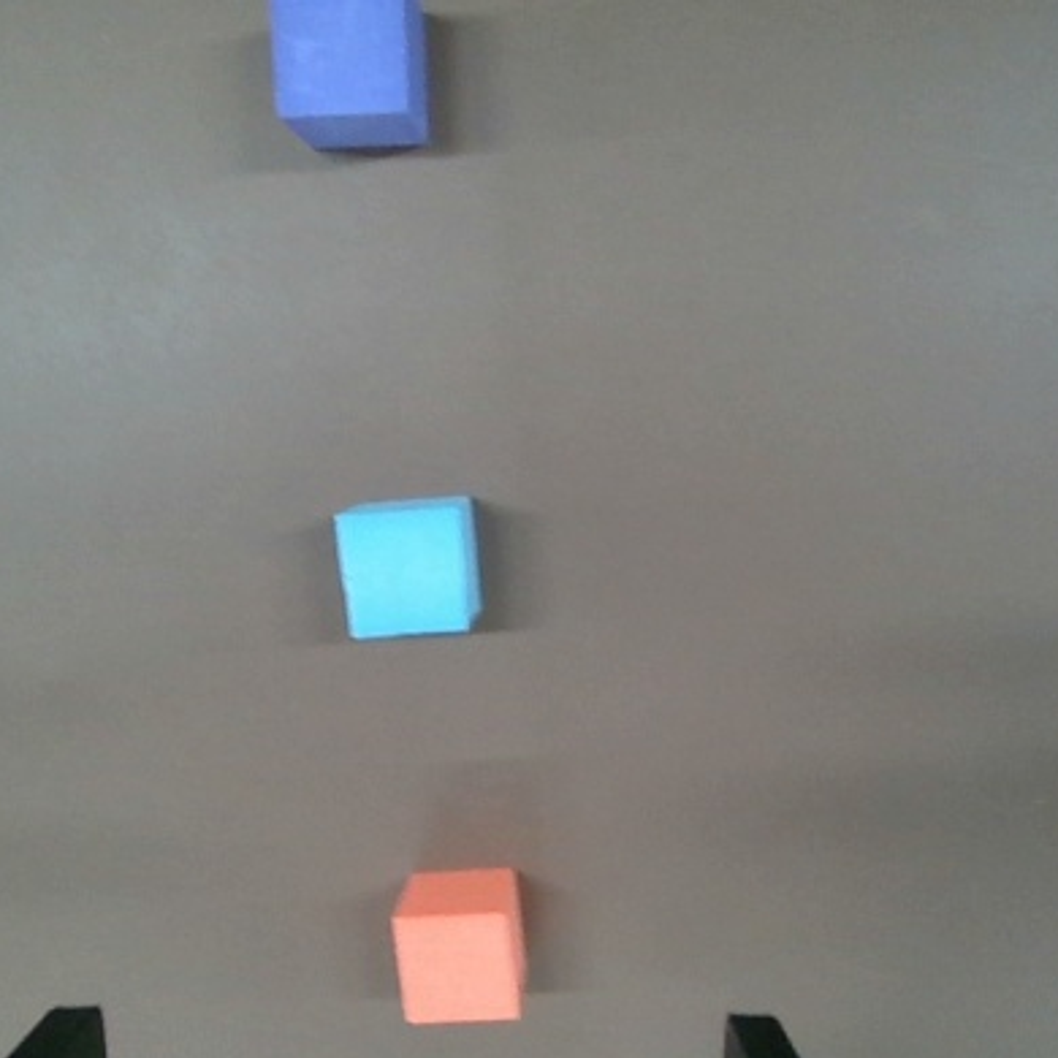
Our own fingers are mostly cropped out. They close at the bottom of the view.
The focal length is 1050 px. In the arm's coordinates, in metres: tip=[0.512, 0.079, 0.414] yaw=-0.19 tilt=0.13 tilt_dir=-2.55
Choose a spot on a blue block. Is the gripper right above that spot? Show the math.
Blue block: at (345, 55)
Where the gripper would land: (537, 606)
Offset right in the picture ≈ -0.078 m
Offset up in the picture ≈ 0.255 m
Picture right, in the arm's axes = (cos(yaw), sin(yaw)) = (cos(-0.19), sin(-0.19)) = (0.982, -0.189)
Picture up, in the arm's axes = (-sin(yaw), cos(yaw)) = (0.189, 0.982)
Move = offset right * picture right + offset up * picture up = -0.078 * (0.982, -0.189) + 0.255 * (0.189, 0.982) = (-0.028, 0.265) m
New position = tip + move = (0.512, 0.079) + (-0.028, 0.265) = (0.484, 0.344) m
Length of the move = sqrt((-0.028)^2 + 0.265^2) = 0.266 m
Lined up (within 0.02 m)? 0.266 >= 0.02, so no
